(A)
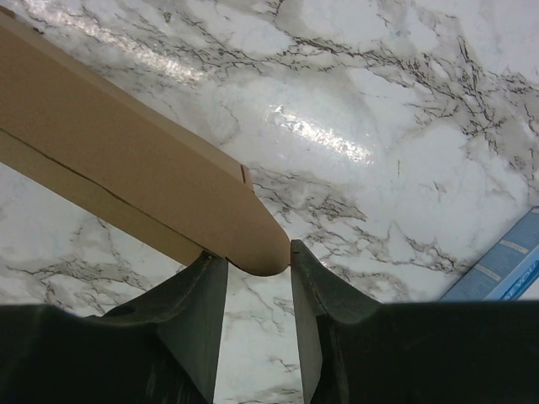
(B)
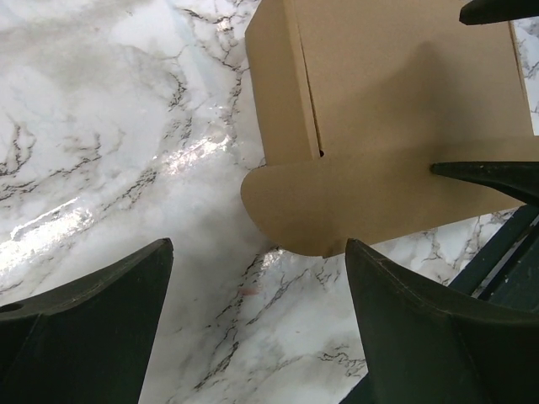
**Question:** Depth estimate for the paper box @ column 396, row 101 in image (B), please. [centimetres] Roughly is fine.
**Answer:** 17

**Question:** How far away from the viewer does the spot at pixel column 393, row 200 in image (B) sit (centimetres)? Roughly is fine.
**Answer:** 17

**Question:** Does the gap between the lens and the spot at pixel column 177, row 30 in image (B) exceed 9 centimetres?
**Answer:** Yep

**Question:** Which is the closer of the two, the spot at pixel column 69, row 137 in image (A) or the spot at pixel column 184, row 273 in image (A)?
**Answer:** spot at pixel column 184, row 273 in image (A)

